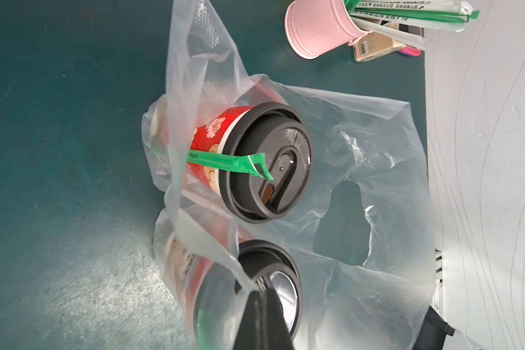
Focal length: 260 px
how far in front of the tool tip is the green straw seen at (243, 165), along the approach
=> ~7.2 cm
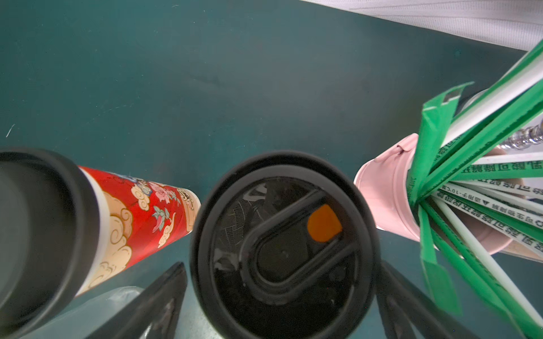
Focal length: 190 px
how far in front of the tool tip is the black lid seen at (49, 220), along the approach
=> ~0.5 cm
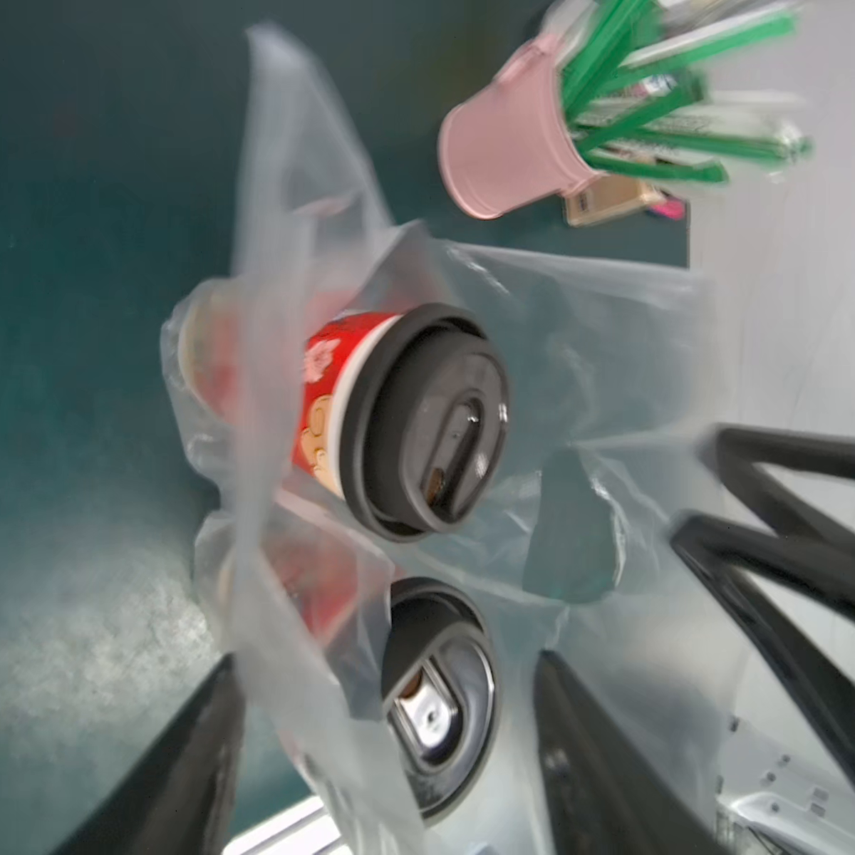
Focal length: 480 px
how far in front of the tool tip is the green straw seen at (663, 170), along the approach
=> ~29.0 cm
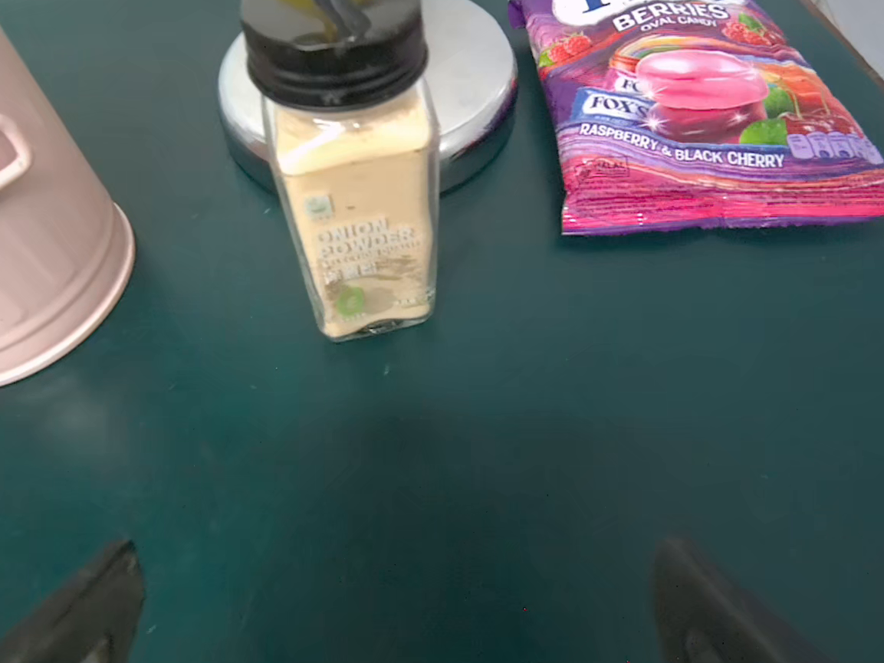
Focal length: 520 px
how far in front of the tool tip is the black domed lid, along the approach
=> ~7.4 cm
